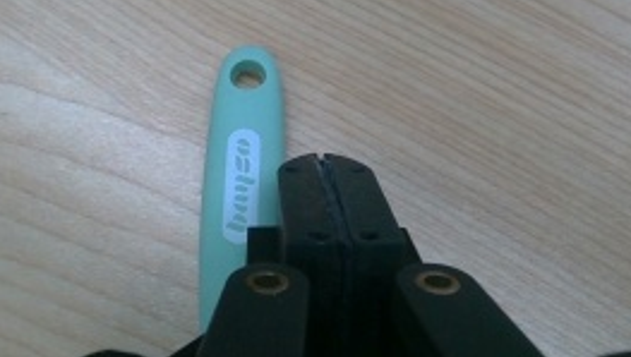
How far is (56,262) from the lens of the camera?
10.8cm

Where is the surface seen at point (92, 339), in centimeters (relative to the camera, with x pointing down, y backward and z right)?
(3.3, -10.4, -4.6)

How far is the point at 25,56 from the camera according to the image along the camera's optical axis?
0.398 feet

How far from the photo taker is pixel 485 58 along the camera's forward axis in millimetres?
129

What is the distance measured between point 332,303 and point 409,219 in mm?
42

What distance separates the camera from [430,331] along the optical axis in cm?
6.3

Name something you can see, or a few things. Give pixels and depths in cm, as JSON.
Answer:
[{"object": "teal utensil handle", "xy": [241, 176], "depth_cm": 10.4}]

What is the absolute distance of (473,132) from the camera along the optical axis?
0.123 metres

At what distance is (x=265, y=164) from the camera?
0.105 meters

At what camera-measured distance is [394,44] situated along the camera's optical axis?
0.129 metres

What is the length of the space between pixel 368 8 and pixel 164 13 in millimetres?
51

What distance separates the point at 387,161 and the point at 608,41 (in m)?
0.065

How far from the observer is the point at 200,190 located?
0.115 metres

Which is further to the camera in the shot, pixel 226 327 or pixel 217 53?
pixel 217 53

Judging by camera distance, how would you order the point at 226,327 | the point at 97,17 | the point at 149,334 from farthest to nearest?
the point at 97,17, the point at 149,334, the point at 226,327

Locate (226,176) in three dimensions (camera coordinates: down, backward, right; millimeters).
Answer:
(-1, -107, -19)

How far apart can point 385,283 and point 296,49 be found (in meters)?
0.069

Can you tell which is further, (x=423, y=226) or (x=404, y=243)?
(x=423, y=226)
